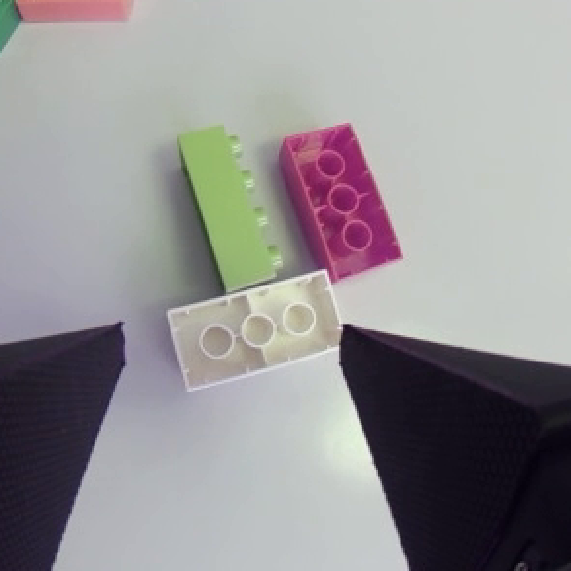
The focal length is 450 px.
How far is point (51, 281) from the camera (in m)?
0.182
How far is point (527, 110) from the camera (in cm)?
22.4
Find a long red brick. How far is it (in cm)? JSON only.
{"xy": [340, 201], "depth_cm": 18.3}
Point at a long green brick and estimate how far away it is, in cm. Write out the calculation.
Position in the image: (228, 203)
Edges: (202, 128), (256, 283)
Span in the image = √((256 − 202)² + (283 − 128)²) = 164 px
Actual span ≈ 6.3 cm
Distance = focal length × actual span / span in the image = 450 × 6.3 / 164 = 17.3 cm
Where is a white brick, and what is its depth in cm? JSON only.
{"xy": [258, 332], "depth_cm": 16.3}
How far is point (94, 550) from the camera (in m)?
0.150
